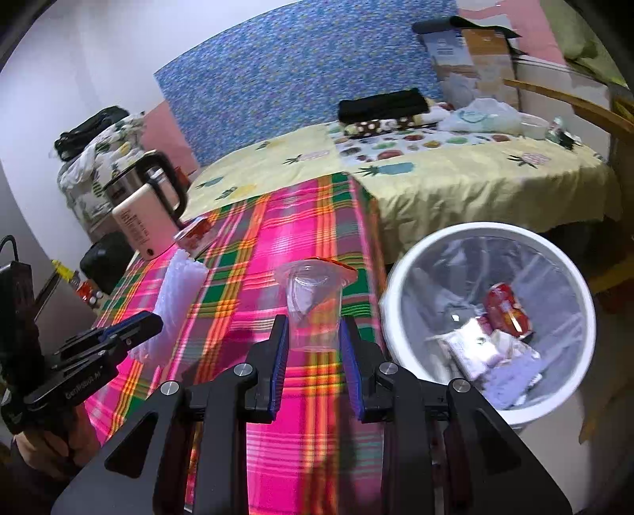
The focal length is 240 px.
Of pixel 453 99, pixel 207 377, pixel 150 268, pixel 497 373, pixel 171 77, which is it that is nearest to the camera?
pixel 497 373

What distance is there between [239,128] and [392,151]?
40.07 inches

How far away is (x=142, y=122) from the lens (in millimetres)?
919

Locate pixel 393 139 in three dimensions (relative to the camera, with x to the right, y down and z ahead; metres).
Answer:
(0.324, -0.484, 0.828)

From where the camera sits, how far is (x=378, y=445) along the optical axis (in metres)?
0.14

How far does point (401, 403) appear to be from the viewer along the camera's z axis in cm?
5.8

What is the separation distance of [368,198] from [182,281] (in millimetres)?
405

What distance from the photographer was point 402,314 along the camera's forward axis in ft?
0.70

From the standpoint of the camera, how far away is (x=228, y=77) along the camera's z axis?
107.0 cm

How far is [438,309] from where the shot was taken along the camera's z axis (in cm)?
29.2

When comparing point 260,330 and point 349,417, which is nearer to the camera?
point 349,417

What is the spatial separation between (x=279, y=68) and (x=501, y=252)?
1.40 m

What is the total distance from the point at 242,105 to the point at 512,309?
1.54 metres

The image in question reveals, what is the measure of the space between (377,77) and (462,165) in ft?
3.03

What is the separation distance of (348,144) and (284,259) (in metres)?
0.79

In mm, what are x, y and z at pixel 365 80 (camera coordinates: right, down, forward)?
(309, -1025, 1059)

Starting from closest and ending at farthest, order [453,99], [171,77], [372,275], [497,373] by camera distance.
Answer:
[497,373] < [372,275] < [453,99] < [171,77]

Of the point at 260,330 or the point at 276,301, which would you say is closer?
the point at 260,330

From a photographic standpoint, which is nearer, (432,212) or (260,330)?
(260,330)

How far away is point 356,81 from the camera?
1072 mm

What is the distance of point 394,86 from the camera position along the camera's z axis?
1059 mm

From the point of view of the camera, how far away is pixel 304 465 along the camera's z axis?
0.14 metres

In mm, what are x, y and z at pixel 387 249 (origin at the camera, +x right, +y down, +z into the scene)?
(198, -35, 607)
